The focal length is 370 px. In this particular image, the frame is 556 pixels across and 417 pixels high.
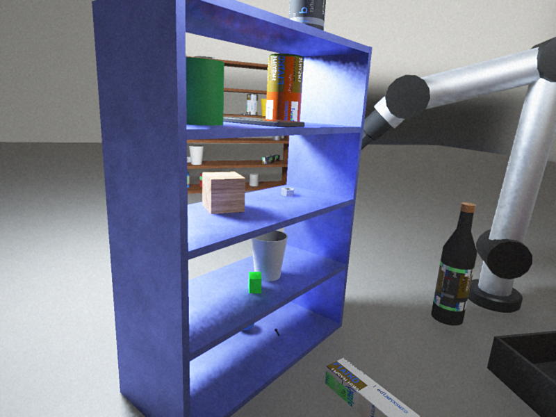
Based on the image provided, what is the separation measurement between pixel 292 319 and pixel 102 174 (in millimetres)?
2089

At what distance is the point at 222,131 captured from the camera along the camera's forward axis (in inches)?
18.79

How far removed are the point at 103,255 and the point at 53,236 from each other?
0.288m

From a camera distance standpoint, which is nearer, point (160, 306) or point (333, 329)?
point (160, 306)

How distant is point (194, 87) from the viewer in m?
0.508

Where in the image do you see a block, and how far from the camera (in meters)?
[255,282], 0.684 meters

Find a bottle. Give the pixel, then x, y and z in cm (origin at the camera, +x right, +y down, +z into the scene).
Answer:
(456,271), at (42.4, 15.0, 88.7)

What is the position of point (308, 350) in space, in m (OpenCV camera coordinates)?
(0.065, 0.301, 0.789)

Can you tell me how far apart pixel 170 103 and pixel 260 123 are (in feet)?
0.661

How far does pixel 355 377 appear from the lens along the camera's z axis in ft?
2.194

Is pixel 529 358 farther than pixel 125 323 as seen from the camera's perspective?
Yes

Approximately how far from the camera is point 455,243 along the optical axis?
0.886 m

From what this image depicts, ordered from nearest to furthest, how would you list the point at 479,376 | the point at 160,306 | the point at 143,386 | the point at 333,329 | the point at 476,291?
the point at 160,306
the point at 143,386
the point at 479,376
the point at 333,329
the point at 476,291

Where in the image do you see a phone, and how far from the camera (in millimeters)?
(264, 122), 597 millimeters

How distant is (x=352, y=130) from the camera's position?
2.427ft

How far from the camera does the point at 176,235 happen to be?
1.518 ft

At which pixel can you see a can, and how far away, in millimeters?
(284, 87), 670 millimeters

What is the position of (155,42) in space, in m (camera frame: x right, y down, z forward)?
(-0.139, -0.189, 0.423)

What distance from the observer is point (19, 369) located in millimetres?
699

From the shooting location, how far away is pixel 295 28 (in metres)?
0.546

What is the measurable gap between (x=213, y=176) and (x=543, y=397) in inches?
27.09
